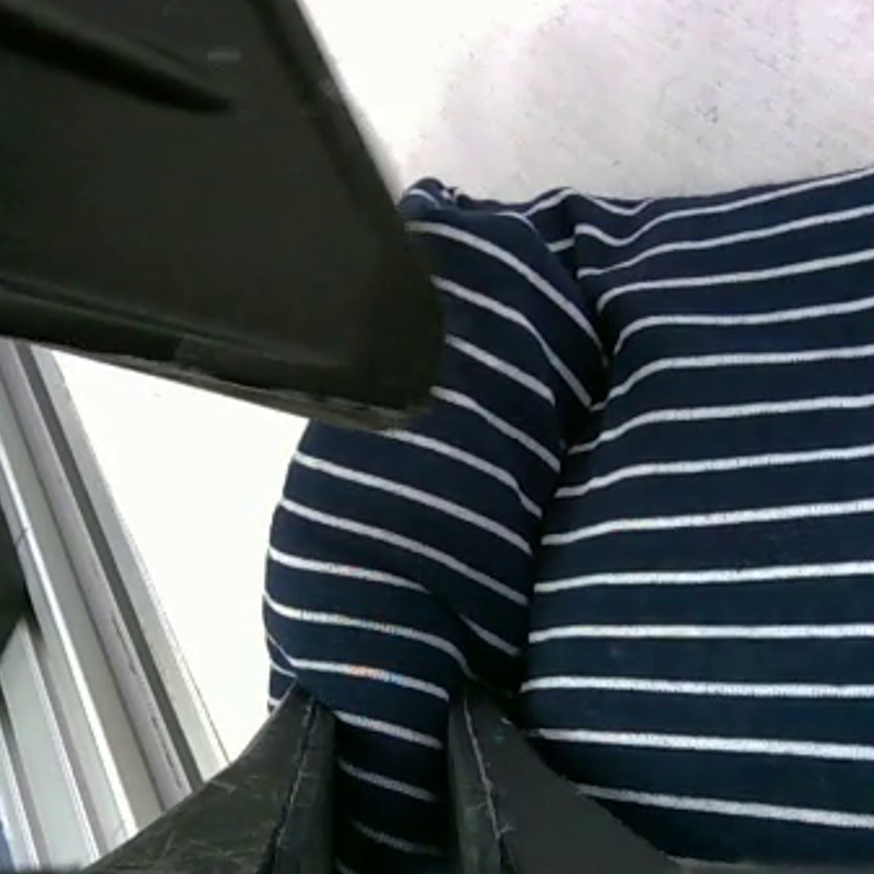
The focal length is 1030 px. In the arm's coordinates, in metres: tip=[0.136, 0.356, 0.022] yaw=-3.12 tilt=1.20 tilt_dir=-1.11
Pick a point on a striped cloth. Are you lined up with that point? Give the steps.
Striped cloth: at (815, 496)
Spot straight below the gripper: (379, 687)
Gap right in the picture ≈ 0.061 m
Gap up in the picture ≈ 0.022 m
Picture right, in the arm's axes = (cos(yaw), sin(yaw)) = (cos(-3.12), sin(-3.12)) = (-1.000, -0.022)
Picture up, in the arm's axes = (-sin(yaw), cos(yaw)) = (0.022, -1.000)
Move = gap right · picture right + gap up · picture up = 0.061 · (-1.000, -0.022) + 0.022 · (0.022, -1.000) = (-0.061, -0.023) m
New position = tip + move = (0.136, 0.356) + (-0.061, -0.023) = (0.075, 0.333) m
Distance to move = √((-0.061)² + (-0.023)²) = 0.065 m
Lined up (within 0.02 m)? 0.065 ≥ 0.02, so no
